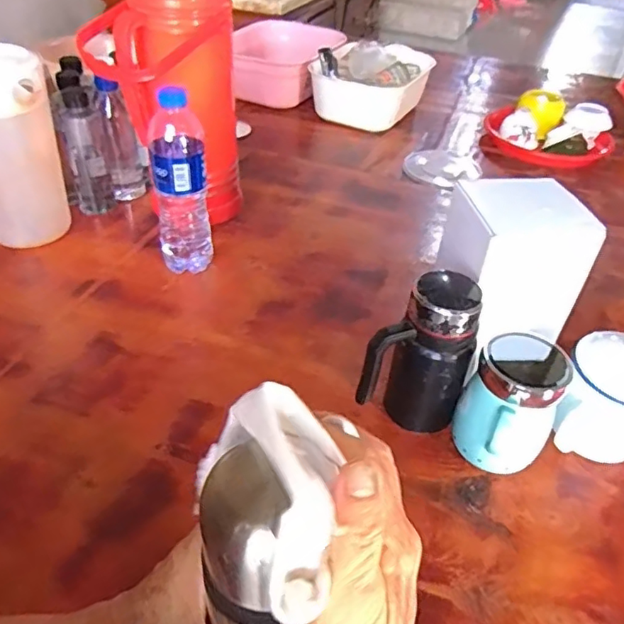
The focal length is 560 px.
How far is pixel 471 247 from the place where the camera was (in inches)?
20.14

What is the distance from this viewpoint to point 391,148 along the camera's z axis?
1.131 meters

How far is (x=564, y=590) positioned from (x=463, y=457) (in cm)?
13.7

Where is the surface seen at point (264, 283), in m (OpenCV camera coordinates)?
(-0.063, -0.038, 0.739)

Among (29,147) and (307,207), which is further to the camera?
(307,207)

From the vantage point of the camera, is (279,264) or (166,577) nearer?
(166,577)

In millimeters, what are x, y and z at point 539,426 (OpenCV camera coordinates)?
(196, 99, 482)

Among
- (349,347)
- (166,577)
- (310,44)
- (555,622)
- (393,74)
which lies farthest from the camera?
(310,44)

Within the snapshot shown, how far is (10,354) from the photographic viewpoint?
0.615 m

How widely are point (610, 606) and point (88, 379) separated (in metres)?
0.524

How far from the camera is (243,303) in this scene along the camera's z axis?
70.4 cm

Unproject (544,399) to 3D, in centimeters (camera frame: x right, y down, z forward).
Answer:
(19.2, 7.2, 46.0)

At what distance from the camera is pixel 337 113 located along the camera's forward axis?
119.1cm

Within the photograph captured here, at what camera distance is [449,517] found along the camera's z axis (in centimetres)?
49.5

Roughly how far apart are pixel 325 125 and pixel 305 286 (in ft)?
1.973

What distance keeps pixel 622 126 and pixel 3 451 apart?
133.3cm

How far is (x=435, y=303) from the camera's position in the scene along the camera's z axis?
1.567ft

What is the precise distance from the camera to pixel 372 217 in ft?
2.865

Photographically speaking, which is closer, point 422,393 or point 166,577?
point 166,577

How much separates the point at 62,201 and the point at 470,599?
26.73 inches

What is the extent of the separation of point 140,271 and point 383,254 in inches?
13.13

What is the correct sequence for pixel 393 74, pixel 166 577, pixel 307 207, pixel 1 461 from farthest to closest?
pixel 393 74 → pixel 307 207 → pixel 1 461 → pixel 166 577

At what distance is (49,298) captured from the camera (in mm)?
691
